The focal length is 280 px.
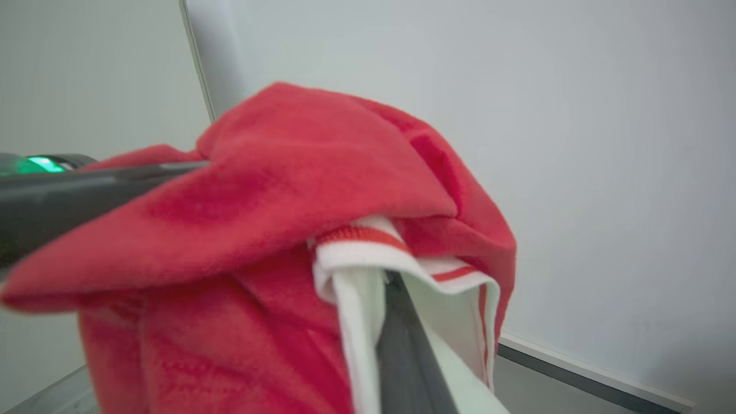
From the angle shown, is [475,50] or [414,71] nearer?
[475,50]

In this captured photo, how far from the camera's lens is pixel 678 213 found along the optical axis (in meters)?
0.373

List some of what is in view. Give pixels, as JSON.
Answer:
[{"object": "white-trimmed hem", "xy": [368, 258]}]

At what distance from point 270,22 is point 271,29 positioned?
0.52 inches

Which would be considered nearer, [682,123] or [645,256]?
[682,123]

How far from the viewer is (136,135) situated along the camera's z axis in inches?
24.93

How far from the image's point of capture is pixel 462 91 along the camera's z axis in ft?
1.561

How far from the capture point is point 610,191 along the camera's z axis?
41.1cm

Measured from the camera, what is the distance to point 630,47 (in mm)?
333

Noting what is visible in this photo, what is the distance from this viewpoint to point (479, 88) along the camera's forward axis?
0.459 m

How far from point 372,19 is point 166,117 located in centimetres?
55.2

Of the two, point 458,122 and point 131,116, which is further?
point 131,116

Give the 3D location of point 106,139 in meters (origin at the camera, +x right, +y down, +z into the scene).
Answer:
(-0.495, -0.171, 0.521)

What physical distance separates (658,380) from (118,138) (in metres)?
1.131

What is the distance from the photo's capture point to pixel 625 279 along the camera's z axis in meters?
0.449

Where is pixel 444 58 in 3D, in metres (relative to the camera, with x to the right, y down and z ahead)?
(0.129, -0.286, 0.470)

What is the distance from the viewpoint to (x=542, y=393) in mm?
555

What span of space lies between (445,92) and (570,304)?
0.456 m
